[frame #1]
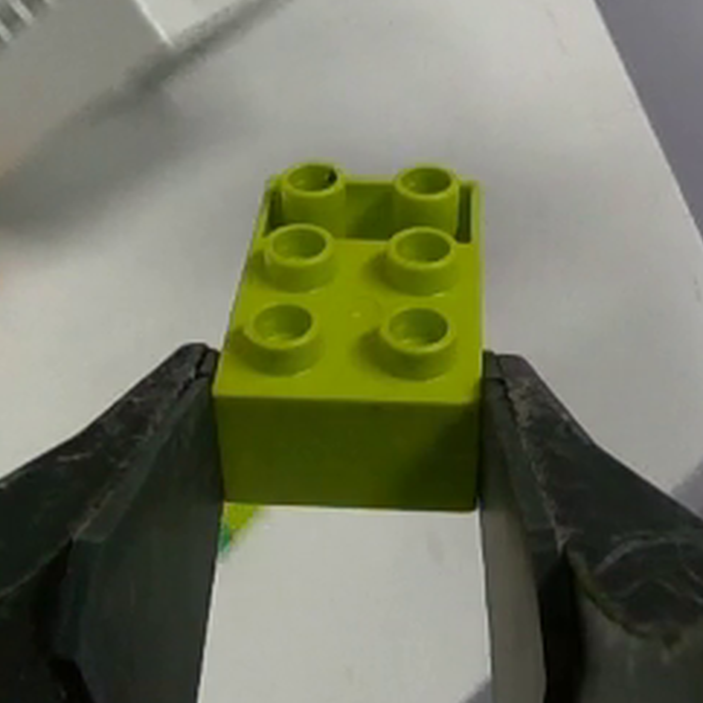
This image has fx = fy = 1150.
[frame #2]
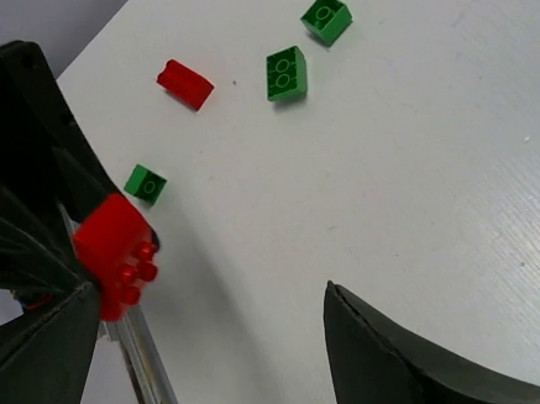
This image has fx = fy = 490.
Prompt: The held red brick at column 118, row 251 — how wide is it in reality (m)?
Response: about 0.033m

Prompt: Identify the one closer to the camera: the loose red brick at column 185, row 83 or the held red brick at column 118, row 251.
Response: the held red brick

